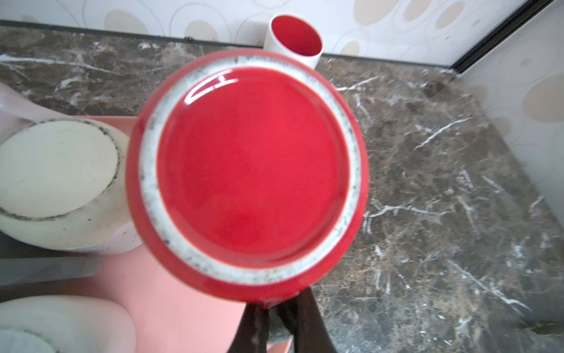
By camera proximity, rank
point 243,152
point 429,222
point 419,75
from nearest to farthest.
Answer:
point 243,152
point 429,222
point 419,75

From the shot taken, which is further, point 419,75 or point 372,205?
point 419,75

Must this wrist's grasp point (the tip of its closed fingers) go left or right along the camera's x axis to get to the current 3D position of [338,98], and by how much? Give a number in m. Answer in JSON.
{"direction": "right", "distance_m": 0.023}

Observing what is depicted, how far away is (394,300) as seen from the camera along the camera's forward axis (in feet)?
0.861

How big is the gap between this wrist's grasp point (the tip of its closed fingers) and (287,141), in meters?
0.067

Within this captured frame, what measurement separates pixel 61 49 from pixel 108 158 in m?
0.247

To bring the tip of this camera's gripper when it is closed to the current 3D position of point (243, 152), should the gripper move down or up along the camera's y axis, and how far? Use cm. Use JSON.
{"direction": "up", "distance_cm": 5.9}

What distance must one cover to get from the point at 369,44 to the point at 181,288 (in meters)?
0.584

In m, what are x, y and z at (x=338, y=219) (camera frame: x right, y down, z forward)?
(0.020, 0.014, 0.068)

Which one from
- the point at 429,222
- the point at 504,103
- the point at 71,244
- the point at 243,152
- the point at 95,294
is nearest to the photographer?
the point at 243,152

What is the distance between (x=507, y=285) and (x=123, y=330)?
0.539 meters

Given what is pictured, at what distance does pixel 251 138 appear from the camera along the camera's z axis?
70 mm

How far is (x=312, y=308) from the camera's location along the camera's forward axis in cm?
7.2

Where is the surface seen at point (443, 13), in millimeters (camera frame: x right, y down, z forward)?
(380, -353, 456)

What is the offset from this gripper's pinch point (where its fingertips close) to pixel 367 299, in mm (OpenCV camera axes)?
(114, 96, 158)

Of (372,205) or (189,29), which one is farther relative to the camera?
(189,29)

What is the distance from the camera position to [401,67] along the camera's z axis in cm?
49.6

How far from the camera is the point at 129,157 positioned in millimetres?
61

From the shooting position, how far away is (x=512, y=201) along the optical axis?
1.389ft

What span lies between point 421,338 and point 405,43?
58.7cm

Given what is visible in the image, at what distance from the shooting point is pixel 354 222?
0.228 feet

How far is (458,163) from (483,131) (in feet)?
0.580

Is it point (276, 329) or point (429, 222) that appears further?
point (429, 222)

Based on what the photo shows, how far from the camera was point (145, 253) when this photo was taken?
0.199 m

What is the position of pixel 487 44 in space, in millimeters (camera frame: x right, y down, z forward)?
(582, -347, 551)

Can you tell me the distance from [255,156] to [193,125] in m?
0.023

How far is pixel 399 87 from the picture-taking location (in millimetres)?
457
